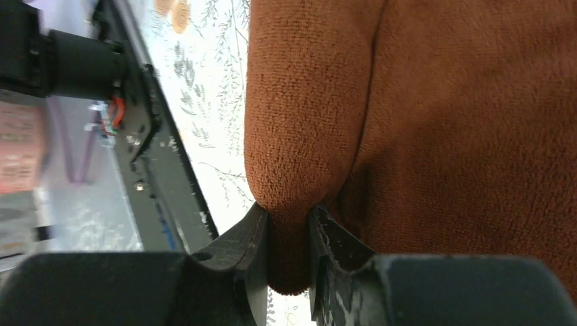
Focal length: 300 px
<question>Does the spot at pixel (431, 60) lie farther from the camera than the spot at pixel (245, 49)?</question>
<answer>No</answer>
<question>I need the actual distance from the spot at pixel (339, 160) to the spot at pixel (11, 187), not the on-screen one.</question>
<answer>Around 78.2cm, point to point.</answer>
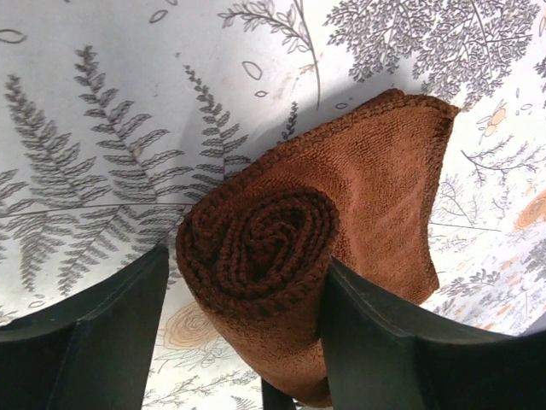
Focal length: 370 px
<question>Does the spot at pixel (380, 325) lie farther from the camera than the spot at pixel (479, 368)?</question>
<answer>Yes</answer>
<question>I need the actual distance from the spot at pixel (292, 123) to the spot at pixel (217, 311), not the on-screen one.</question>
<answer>Around 7.4cm, point to point.</answer>
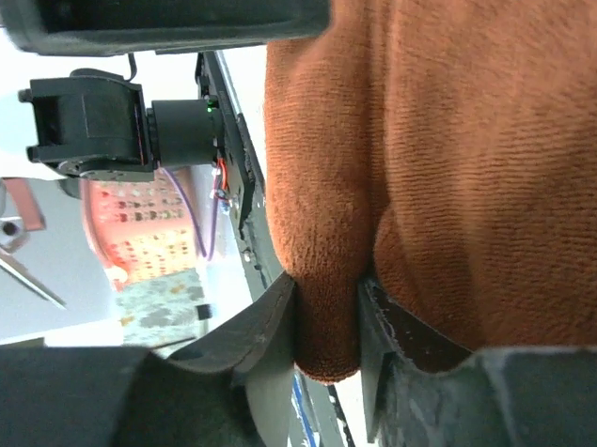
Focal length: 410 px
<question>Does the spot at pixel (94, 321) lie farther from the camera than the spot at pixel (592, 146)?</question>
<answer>Yes</answer>
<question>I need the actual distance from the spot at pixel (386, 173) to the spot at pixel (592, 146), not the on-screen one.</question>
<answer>Around 5.9cm, point to point.</answer>
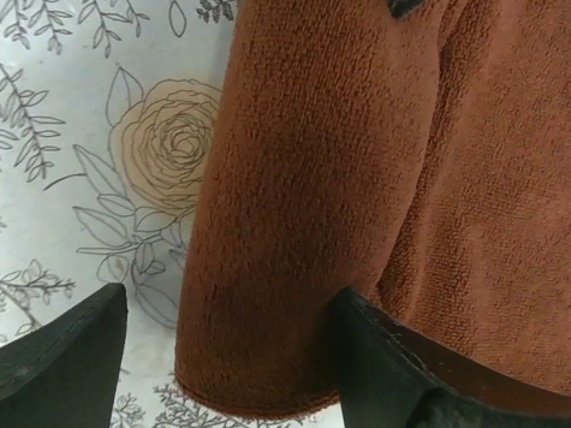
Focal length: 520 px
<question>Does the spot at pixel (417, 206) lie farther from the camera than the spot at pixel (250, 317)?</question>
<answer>Yes</answer>
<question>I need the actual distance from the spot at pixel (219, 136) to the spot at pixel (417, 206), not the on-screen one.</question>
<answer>Around 6.9cm, point to point.</answer>
